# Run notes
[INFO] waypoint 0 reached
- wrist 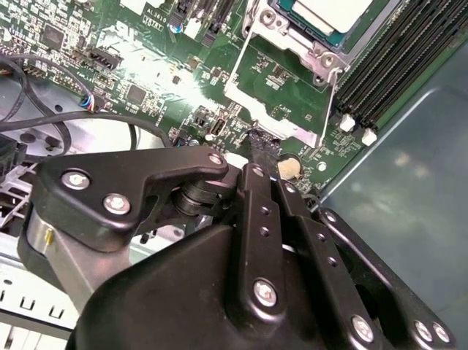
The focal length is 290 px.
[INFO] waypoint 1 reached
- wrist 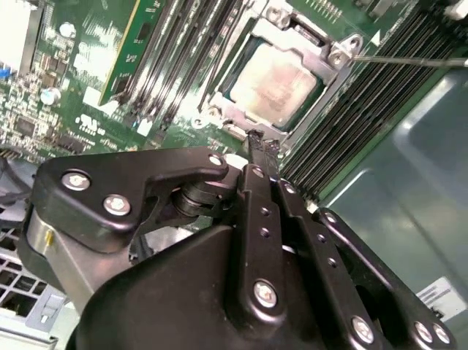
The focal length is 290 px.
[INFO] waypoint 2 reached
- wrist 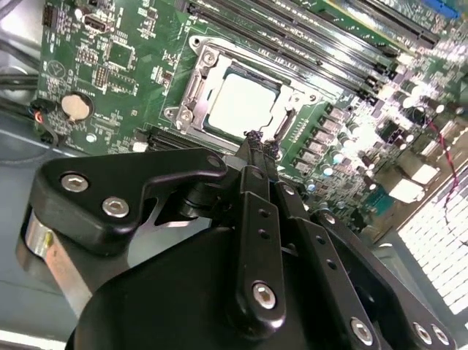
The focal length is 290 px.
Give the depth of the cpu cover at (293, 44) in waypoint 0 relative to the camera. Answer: 17.6 cm.
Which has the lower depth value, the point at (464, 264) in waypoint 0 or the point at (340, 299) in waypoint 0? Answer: The point at (340, 299) in waypoint 0.
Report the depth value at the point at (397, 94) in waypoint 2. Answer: 21.8 cm.
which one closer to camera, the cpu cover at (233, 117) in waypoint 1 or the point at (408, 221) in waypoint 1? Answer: The point at (408, 221) in waypoint 1.
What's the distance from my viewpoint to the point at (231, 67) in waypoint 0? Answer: 18.9 cm.
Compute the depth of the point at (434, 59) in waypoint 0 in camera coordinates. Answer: 18.3 cm.
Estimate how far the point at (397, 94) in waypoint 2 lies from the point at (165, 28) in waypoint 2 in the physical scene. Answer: 17.5 cm.
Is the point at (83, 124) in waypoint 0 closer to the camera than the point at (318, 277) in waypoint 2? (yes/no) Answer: No.
